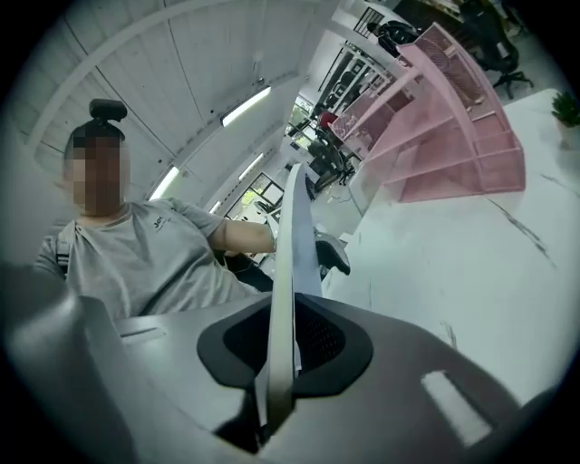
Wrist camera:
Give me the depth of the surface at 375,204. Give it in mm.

Around 436 mm.

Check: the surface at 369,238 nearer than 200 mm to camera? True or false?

false

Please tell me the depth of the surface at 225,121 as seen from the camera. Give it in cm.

Looks like 179 cm.

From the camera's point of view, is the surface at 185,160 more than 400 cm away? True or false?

false

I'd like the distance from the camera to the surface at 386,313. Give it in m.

I'd estimate 0.19 m.

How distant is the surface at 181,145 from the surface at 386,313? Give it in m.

Looks like 2.99 m.

